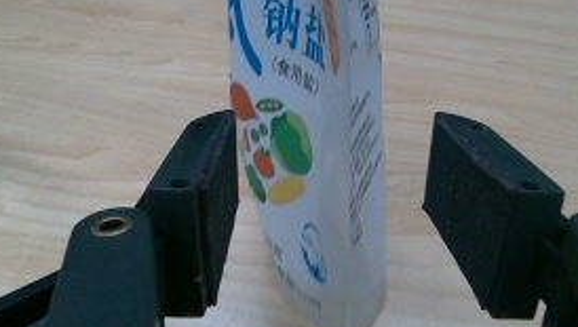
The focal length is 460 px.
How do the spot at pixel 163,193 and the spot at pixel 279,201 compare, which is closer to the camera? It's the spot at pixel 163,193.
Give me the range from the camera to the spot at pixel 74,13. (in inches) 15.0 inches.
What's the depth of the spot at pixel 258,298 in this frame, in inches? Depth: 7.1 inches.
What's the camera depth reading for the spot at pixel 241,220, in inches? Estimated at 8.2 inches.
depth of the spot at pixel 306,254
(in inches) Approximately 5.7 inches.
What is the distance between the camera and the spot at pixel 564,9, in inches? Maybe 14.3 inches.
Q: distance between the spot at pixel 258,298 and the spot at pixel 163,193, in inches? Somewhere around 4.6 inches.
